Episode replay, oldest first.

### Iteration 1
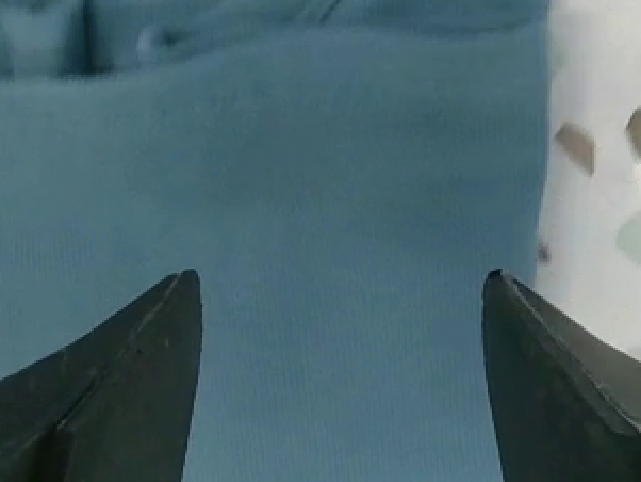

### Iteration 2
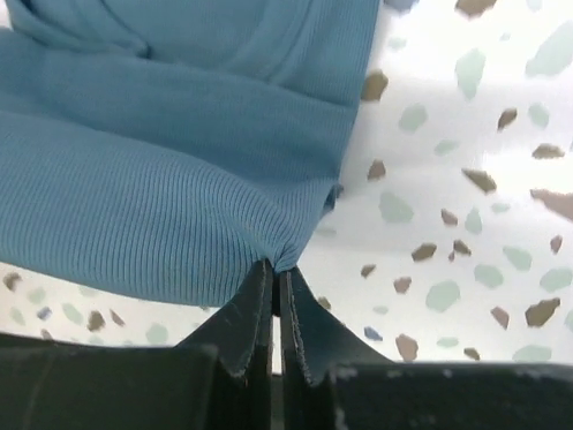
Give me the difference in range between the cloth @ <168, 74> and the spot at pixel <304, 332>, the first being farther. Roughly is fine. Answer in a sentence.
The depth gap between the spot at pixel <304, 332> and the farther cloth @ <168, 74> is 15 cm.
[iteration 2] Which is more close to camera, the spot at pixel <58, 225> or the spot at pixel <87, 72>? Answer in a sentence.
Comparing how far the spot at pixel <58, 225> and the spot at pixel <87, 72> are from the camera, the nearer is the spot at pixel <58, 225>.
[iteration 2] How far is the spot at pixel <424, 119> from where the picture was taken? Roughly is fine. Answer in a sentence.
The camera sees the spot at pixel <424, 119> at a depth of 22 cm.
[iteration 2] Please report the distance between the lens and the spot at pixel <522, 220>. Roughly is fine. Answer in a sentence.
The range from the camera to the spot at pixel <522, 220> is 23 cm.
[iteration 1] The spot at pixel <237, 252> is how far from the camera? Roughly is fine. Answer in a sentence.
The distance between the lens and the spot at pixel <237, 252> is 22 cm.
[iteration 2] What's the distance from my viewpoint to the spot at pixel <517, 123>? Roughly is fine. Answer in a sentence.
The estimated depth of the spot at pixel <517, 123> from the camera is 21 cm.
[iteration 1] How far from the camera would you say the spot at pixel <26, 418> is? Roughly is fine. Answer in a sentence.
The range from the camera to the spot at pixel <26, 418> is 8 cm.
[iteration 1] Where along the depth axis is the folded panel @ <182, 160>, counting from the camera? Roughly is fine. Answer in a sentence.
From the look of it, the folded panel @ <182, 160> is 21 cm from the camera.
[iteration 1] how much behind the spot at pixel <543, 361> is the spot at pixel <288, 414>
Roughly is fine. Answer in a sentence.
Relative to the spot at pixel <543, 361>, the spot at pixel <288, 414> is further back by 13 cm.
